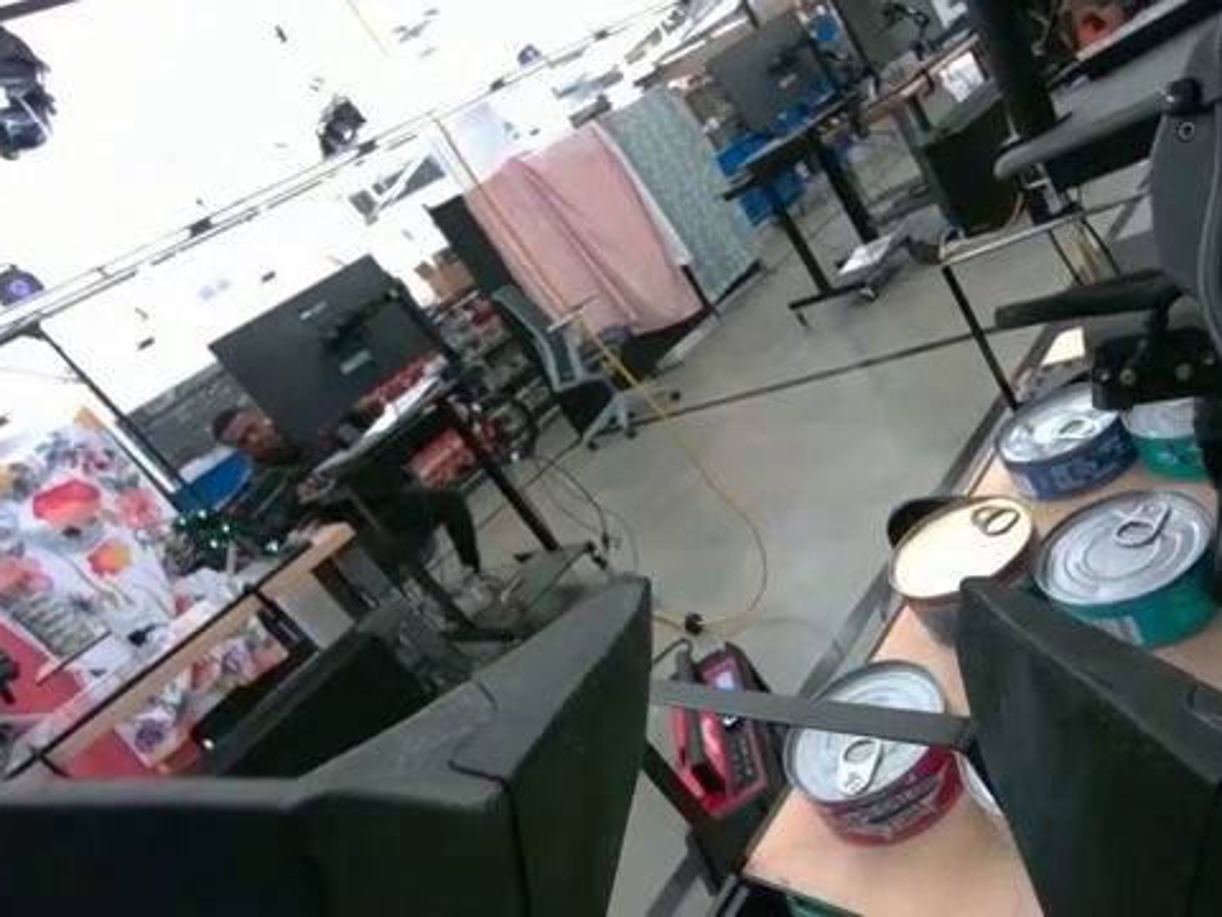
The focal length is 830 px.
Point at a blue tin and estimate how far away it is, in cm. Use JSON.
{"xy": [1067, 454], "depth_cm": 49.4}
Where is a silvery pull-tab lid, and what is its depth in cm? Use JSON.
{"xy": [854, 780], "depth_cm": 37.2}
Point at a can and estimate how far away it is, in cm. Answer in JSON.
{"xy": [1123, 564], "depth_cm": 39.1}
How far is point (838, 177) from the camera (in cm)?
456.0
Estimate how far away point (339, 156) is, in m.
4.79
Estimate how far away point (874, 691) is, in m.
0.41
